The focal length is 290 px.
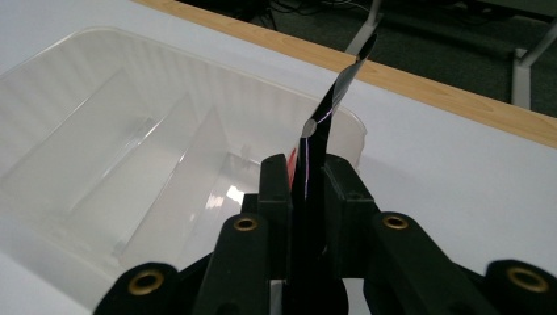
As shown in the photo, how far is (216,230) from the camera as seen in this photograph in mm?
229

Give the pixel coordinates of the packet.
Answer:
[319, 134]

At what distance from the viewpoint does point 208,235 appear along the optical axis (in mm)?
226

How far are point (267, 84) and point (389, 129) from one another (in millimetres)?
159

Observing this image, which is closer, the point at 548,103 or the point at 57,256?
the point at 57,256

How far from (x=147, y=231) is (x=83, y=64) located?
0.501 feet

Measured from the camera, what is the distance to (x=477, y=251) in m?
0.226

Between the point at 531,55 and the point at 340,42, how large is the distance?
90.8 centimetres

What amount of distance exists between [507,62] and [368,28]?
737mm

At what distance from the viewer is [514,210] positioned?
246 millimetres

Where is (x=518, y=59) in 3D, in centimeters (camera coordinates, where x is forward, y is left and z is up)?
(144.2, -122.2, 49.7)

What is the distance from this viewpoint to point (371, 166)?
269 millimetres

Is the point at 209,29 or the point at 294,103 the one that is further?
the point at 209,29

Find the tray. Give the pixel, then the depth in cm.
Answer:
(65,41), 21.3 cm

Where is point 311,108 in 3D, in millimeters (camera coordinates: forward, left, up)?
(195, -23, 33)

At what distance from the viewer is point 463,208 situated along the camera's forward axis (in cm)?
24.7

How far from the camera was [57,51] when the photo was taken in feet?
0.690

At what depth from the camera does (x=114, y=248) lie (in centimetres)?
21.4

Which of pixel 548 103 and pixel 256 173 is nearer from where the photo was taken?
pixel 256 173
